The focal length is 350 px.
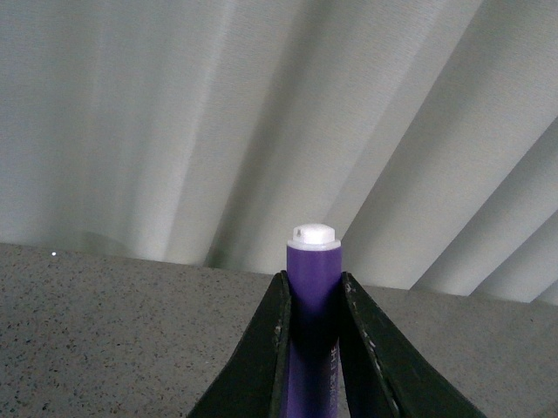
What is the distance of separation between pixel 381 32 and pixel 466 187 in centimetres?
22.7

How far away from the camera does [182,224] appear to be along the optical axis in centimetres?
35.5

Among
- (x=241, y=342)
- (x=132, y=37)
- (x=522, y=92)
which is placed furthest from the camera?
(x=522, y=92)

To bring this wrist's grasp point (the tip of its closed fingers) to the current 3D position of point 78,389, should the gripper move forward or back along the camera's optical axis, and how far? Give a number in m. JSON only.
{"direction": "forward", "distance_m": 0.138}

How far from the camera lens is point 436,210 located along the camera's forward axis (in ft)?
1.43

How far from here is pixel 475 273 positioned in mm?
543

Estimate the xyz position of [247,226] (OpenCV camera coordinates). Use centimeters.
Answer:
(-3.8, 1.5, 42.5)

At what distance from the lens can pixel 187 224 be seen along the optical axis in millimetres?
359

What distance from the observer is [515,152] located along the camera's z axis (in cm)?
39.6

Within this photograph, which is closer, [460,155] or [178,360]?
[178,360]

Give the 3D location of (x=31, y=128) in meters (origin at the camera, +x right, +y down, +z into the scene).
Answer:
(-0.198, -0.069, 0.276)

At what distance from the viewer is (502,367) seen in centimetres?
46.3

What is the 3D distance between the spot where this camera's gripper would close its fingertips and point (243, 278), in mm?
318

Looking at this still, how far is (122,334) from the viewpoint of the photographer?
289 millimetres

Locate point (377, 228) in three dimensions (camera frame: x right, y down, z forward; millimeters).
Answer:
(131, 19, 461)

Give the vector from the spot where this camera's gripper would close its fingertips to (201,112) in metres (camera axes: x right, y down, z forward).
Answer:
(-0.071, -0.104, 0.180)

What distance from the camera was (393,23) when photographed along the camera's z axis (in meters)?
0.28

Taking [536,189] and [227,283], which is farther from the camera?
[536,189]

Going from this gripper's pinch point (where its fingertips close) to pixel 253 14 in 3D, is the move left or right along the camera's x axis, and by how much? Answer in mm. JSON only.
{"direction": "left", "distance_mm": 27}

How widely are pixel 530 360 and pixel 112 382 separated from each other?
55.2 centimetres

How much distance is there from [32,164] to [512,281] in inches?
28.02

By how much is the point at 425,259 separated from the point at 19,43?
0.49 meters

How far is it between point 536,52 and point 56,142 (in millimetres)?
459

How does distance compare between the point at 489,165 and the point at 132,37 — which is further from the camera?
the point at 489,165

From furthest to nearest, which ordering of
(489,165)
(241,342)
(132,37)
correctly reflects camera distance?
(489,165)
(132,37)
(241,342)

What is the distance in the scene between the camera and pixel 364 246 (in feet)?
1.56

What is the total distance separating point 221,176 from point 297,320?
26.3 centimetres
